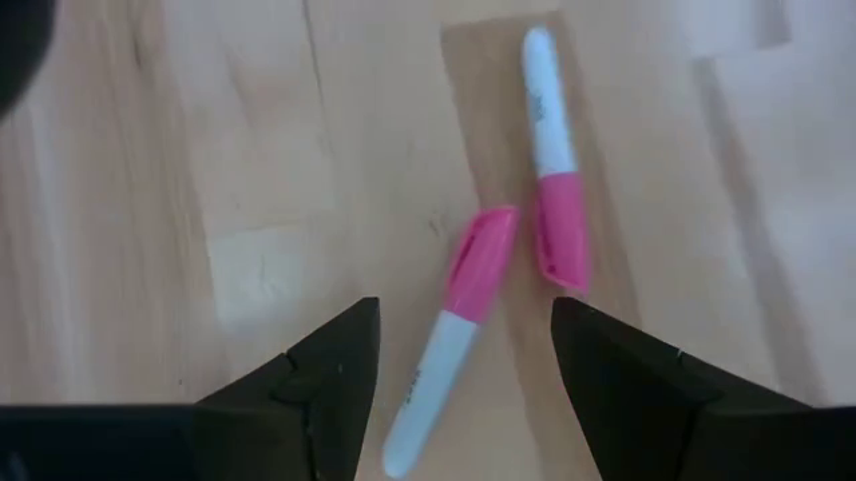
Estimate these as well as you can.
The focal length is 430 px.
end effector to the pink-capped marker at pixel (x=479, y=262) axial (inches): 1
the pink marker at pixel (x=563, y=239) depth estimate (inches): 5
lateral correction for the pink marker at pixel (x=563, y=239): right
